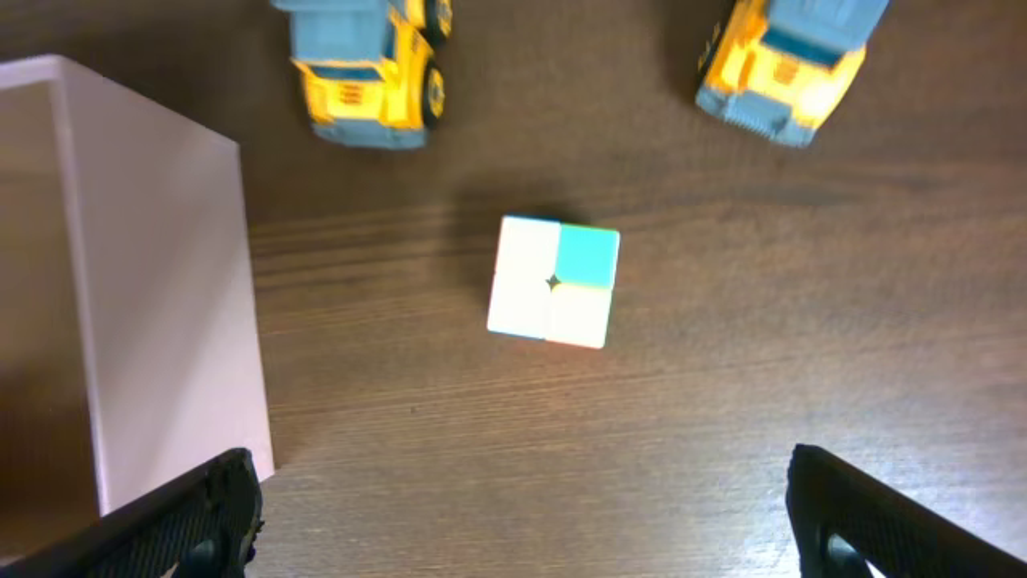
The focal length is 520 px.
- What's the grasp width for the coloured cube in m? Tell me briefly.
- Close to 0.049 m.
